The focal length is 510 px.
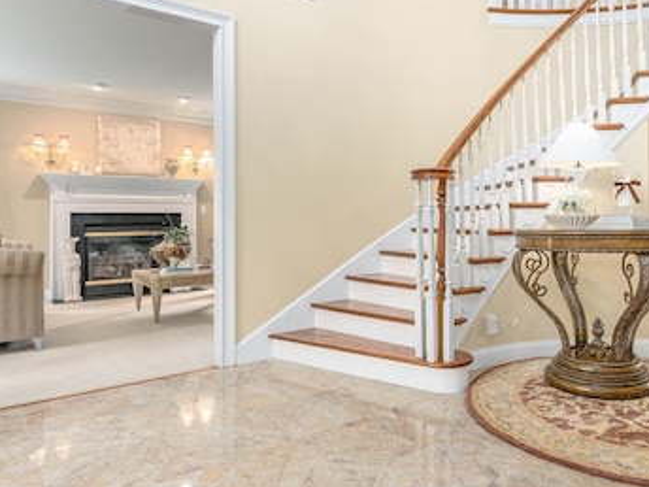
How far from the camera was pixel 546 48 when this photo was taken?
10.1 ft

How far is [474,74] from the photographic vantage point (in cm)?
432

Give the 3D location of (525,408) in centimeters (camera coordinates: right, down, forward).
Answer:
(97, 79, 233)

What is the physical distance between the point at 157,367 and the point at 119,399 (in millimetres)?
632

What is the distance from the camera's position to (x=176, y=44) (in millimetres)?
5130

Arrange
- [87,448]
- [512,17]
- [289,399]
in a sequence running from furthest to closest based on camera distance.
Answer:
[512,17] > [289,399] > [87,448]

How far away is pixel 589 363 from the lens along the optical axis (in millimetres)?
2488

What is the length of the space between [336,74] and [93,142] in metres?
4.85

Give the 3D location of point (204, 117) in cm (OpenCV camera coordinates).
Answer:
(-174, -194, 814)

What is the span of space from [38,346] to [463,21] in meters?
4.22

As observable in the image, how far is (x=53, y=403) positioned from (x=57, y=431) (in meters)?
0.44

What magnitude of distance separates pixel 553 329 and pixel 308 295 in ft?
5.58

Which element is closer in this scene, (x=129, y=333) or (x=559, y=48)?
(x=559, y=48)

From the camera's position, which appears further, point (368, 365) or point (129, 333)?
point (129, 333)

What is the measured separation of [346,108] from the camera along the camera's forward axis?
3.79 m

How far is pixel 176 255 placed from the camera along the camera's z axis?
563 cm

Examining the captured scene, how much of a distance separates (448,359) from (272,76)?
7.11ft

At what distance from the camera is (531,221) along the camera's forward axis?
316 centimetres

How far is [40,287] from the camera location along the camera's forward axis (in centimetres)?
421

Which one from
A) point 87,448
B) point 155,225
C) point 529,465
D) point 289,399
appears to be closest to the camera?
point 529,465

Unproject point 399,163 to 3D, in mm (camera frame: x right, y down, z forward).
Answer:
(631, -661, 4077)

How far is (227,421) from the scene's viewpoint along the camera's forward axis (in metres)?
2.48

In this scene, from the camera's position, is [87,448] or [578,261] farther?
[578,261]
